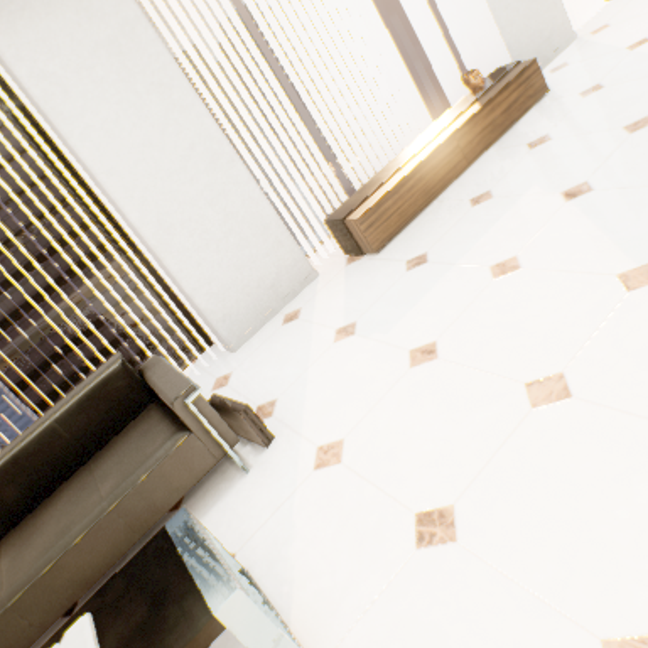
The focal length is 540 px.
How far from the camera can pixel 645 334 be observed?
2366 millimetres

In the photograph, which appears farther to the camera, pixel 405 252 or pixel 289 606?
pixel 405 252

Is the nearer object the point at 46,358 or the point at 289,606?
the point at 289,606

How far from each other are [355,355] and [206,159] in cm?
189

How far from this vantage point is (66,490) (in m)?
2.97

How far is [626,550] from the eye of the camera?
1.78m

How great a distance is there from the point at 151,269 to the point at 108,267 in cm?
5719

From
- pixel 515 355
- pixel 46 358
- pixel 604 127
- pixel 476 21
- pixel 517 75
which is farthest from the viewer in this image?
pixel 46 358

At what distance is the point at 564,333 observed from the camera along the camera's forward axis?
2.61 metres

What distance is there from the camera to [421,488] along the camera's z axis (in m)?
2.34

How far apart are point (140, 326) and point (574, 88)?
195 ft

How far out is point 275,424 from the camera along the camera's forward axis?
10.6ft

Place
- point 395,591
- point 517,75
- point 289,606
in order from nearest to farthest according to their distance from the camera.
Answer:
point 395,591 → point 289,606 → point 517,75

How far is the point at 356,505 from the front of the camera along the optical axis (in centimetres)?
244

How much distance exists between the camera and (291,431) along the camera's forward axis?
10.2ft

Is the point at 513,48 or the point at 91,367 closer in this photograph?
the point at 513,48

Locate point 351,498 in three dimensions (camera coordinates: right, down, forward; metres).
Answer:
(0.11, 0.77, 2.49)

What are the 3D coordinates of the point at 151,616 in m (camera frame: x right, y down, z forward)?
(-0.61, 1.01, 1.90)

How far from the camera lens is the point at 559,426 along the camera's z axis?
7.33ft

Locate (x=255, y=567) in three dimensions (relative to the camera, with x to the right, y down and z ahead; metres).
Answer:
(-0.32, 1.08, 2.46)

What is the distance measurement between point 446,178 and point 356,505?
10.0 ft

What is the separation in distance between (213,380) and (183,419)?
4.47ft

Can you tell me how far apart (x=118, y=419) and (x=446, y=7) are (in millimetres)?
5099
